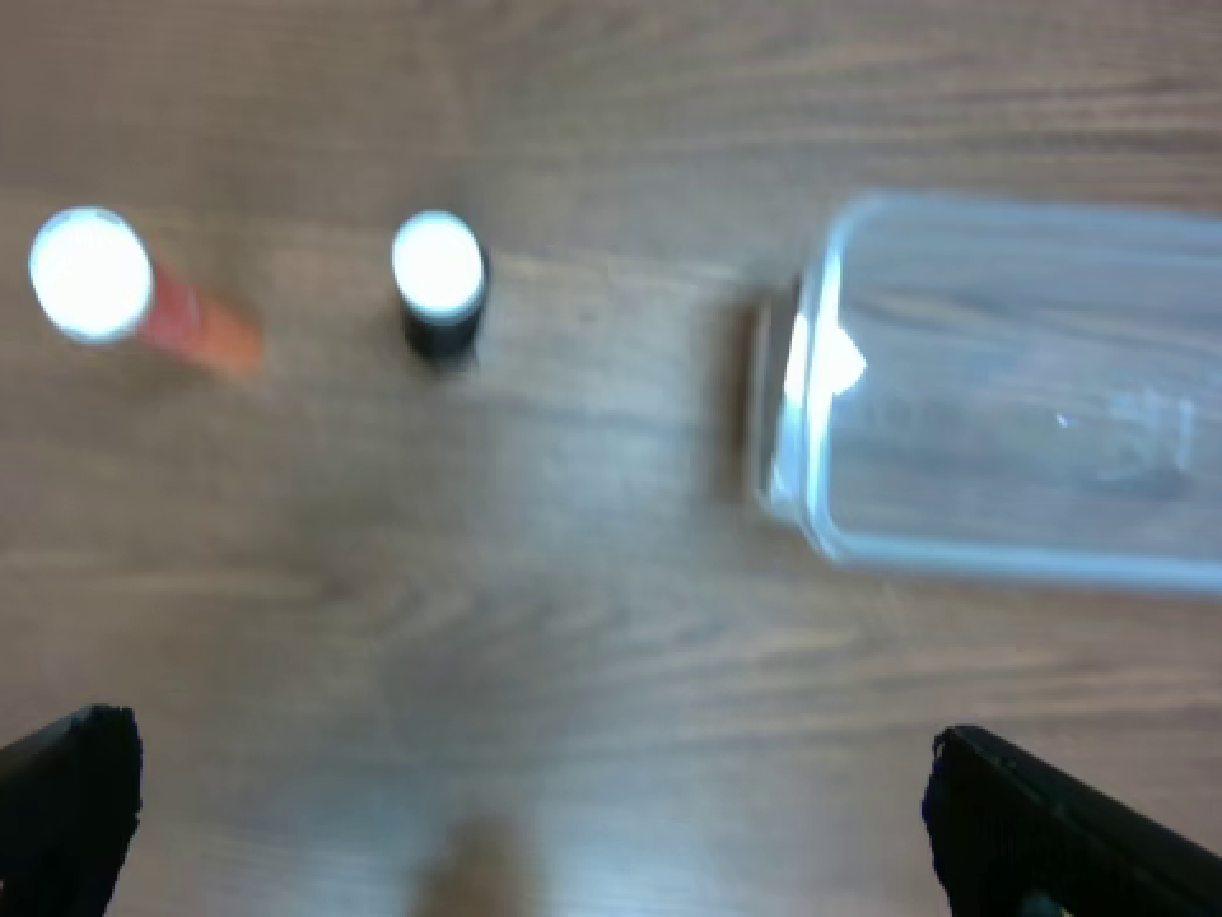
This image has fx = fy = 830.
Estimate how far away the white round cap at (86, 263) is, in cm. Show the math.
True span: about 4.1 cm
Edges: (61, 211), (123, 337)
Span in the image = sqrt((123 - 61)^2 + (337 - 211)^2) = 140 px
Depth = focal length * true span / span in the image = 830 * 4.1 / 140 = 24.3 cm
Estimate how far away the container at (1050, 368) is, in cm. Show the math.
True span: about 17.8 cm
Edges: (1040, 578), (1067, 207)
Span in the image = sqrt((1067 - 1040)^2 + (578 - 207)^2) = 372 px
Depth = focal length * true span / span in the image = 830 * 17.8 / 372 = 39.7 cm
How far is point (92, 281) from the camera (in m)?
0.245
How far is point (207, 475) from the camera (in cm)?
37.6
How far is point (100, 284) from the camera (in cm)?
24.5
